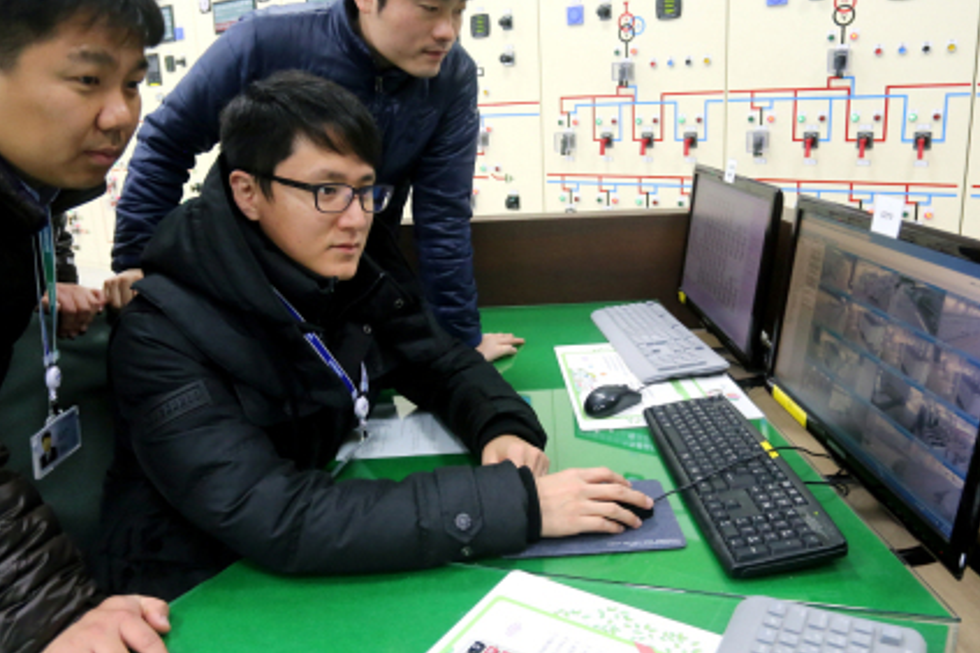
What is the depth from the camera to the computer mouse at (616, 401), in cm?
121.3
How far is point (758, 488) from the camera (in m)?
0.90
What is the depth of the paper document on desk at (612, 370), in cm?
130.1
